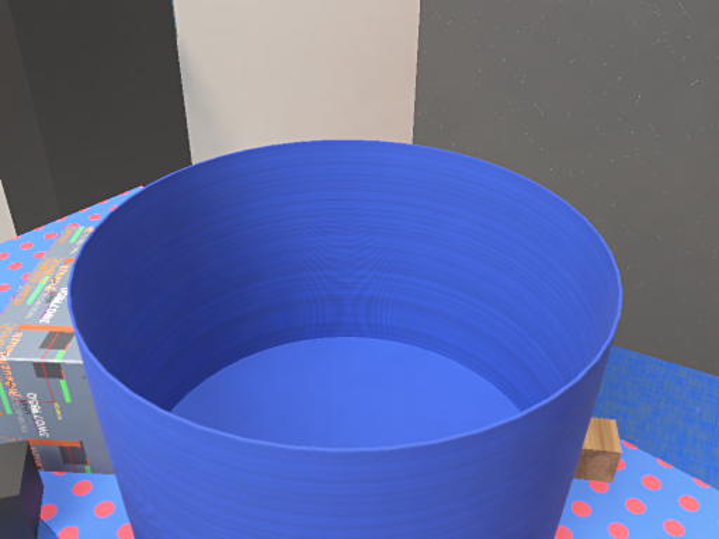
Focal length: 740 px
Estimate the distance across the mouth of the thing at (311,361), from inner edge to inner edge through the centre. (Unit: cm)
21.7 cm
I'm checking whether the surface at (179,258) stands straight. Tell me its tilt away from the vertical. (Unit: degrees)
1°
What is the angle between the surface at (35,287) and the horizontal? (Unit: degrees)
0°
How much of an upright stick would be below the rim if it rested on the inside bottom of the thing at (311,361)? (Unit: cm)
13.3 cm
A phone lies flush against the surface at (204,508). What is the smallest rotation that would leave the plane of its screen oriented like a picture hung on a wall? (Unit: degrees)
1°
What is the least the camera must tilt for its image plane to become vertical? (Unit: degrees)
34°
